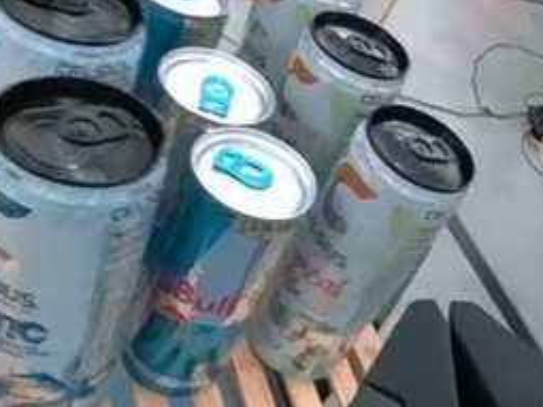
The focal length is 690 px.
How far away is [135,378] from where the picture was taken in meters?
0.347

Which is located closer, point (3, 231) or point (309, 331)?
point (3, 231)

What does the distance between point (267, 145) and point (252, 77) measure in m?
0.046

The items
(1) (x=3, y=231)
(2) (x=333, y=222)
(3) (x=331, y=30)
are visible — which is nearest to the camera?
(1) (x=3, y=231)

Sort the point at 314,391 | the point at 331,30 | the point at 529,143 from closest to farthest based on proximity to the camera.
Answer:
the point at 331,30 < the point at 314,391 < the point at 529,143

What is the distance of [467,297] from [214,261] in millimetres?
1866

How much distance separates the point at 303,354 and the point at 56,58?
0.621 ft

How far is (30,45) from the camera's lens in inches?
10.34

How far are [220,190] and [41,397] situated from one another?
4.31 inches

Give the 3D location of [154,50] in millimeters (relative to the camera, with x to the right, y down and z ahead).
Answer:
(-55, -74, 348)

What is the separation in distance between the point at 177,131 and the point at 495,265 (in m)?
2.042

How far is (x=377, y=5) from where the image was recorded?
10.482ft

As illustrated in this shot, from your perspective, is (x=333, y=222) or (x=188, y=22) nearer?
(x=333, y=222)

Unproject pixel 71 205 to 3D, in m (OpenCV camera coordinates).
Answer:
(-0.059, 0.001, 0.220)

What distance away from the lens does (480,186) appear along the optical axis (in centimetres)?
246.4

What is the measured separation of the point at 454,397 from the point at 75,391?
0.814 ft

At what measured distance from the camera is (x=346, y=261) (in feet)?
1.026

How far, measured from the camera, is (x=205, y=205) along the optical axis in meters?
0.268

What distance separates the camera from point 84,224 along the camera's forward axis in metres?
0.225

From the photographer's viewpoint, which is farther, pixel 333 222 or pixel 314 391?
pixel 314 391

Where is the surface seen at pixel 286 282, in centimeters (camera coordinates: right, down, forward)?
(0.9, 3.9, 34.7)

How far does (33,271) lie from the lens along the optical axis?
0.238 m

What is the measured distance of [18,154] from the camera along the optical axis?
219mm
